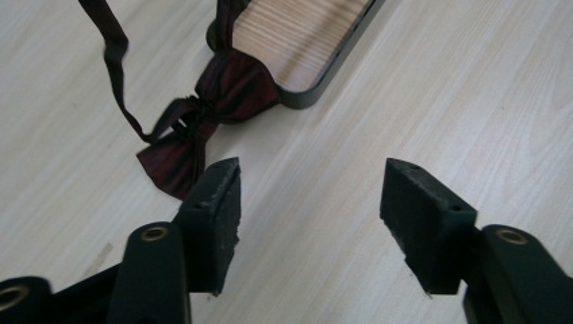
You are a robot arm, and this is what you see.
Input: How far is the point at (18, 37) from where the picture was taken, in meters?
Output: 0.27 meters
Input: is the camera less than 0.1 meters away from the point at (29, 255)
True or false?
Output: false
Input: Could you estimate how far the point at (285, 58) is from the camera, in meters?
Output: 0.24 meters
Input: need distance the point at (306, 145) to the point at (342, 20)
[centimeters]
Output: 11 centimeters
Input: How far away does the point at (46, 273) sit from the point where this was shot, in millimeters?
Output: 218 millimeters
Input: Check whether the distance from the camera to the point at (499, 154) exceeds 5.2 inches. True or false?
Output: true
